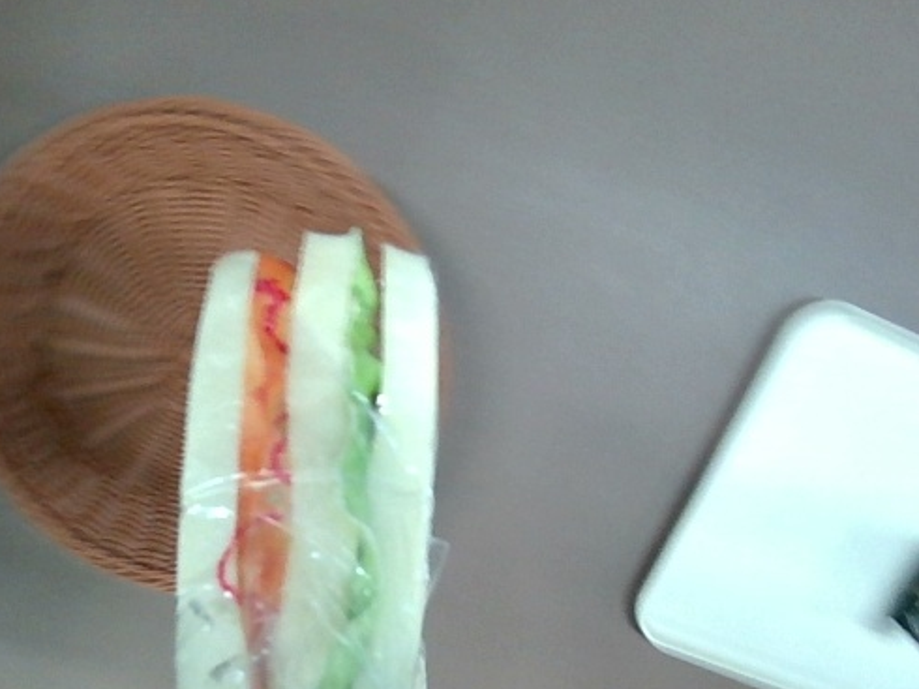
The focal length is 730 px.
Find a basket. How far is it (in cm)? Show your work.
Pixel: (92, 325)
Edge pixels: (8, 485), (273, 119)
Size in pixels = √((273 - 8)² + (485 - 119)²) = 452 px
Real size ≈ 27.2 cm
Depth = focal length × real size / size in pixels = 730 × 27.2 / 452 = 43.9 cm
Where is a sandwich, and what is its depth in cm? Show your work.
Pixel: (306, 551)
Edge pixels: (178, 552), (428, 565)
Size in pixels = √((428 - 178)² + (565 - 552)²) = 250 px
Real size ≈ 3.7 cm
Depth = focal length × real size / size in pixels = 730 × 3.7 / 250 = 10.8 cm
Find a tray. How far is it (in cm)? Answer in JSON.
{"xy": [803, 532], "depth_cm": 51.7}
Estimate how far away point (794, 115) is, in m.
0.439
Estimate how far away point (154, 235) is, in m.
0.445
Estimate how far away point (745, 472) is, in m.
0.503
